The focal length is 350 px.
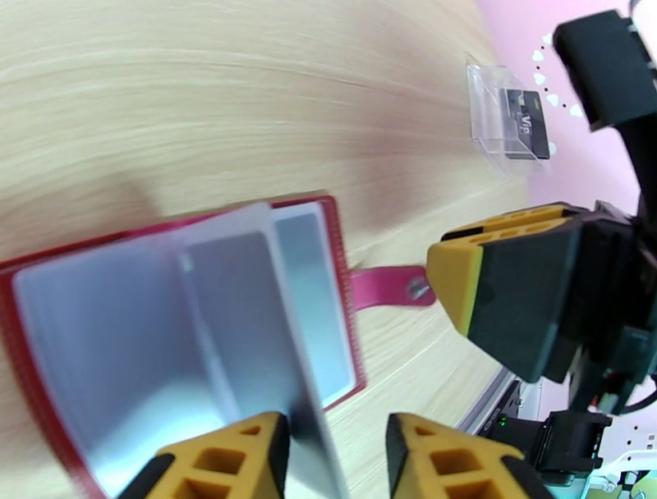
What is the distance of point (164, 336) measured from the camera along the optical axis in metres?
0.105

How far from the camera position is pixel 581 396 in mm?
87

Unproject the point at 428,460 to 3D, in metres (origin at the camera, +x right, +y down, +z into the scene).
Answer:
(0.022, 0.046, 0.065)

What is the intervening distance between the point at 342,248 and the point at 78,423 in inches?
5.56

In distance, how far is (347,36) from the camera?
18.6cm

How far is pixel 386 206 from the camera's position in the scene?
0.205m

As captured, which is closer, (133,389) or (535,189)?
(133,389)

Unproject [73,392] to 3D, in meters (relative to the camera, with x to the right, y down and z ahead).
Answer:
(-0.084, 0.044, 0.079)

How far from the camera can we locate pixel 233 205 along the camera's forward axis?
0.136m

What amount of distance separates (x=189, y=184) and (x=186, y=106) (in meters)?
0.033

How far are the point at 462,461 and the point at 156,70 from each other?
0.543 ft

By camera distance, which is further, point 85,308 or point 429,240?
point 429,240

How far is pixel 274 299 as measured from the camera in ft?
0.253

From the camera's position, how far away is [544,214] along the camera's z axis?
129 millimetres

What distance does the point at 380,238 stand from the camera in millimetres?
200

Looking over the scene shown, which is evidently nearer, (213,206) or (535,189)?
(213,206)

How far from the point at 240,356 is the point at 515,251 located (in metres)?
0.094
